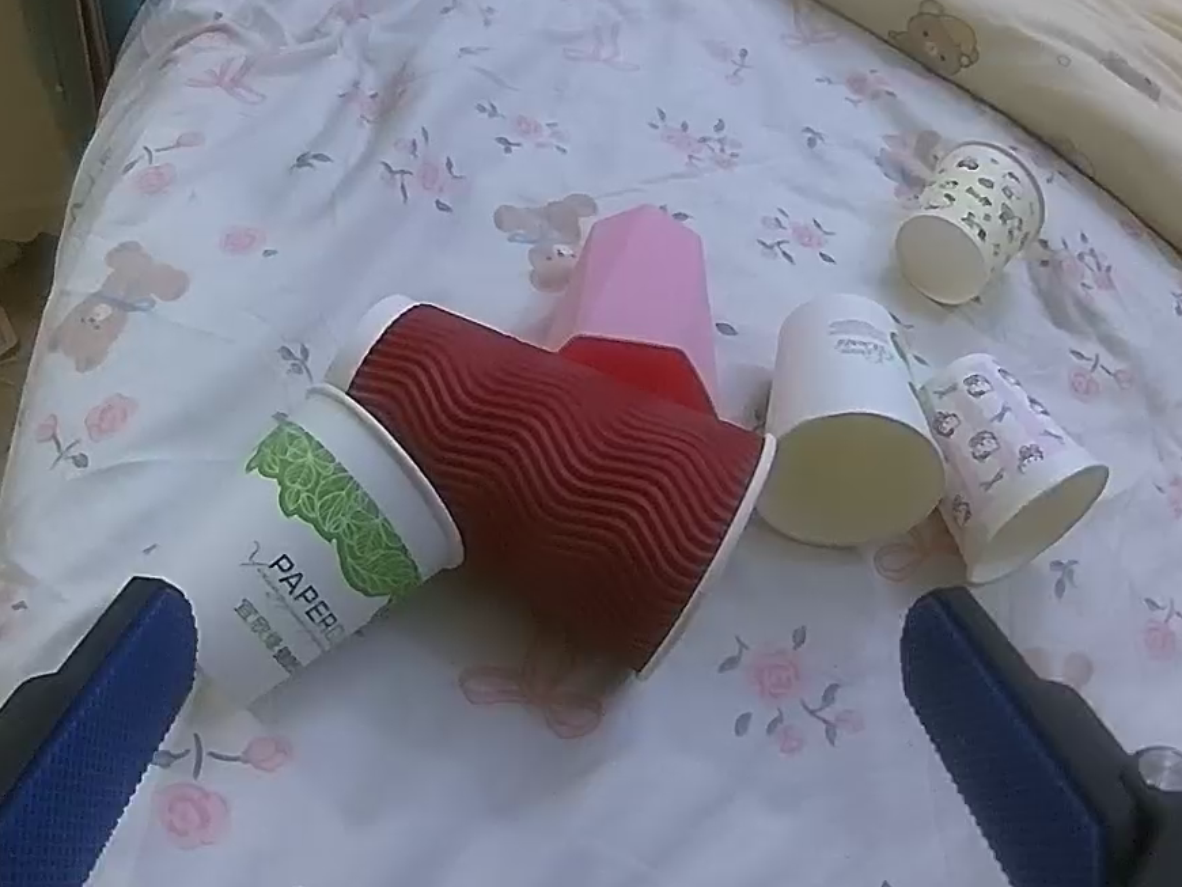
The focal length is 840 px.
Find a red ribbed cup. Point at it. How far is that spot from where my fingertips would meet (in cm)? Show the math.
Where the fingertips would meet: at (544, 569), depth ≈ 13.1 cm
Red ribbed cup: at (597, 499), depth ≈ 22.4 cm
Forward = object depth - fingertip depth = 22.4 - 13.1 = 9.3 cm
Right of the fingertips ≈ 1.4 cm
Down from the fingertips ≈ 0.5 cm
Distance = √(forward² + right² + down²) = √(9.3² + 1.4² + 0.5²) = 9.4 cm
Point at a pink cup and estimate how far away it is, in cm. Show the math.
Position in the image: (635, 315)
Edge pixels: (575, 267), (713, 325)
Size in the image = √((713 - 575)² + (325 - 267)²) = 150 px
Actual size ≈ 5.6 cm
Distance from the camera = focal length × actual size / size in the image = 840 × 5.6 / 150 = 31.4 cm
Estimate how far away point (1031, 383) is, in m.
0.375
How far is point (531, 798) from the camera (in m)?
0.228
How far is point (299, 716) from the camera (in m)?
0.231
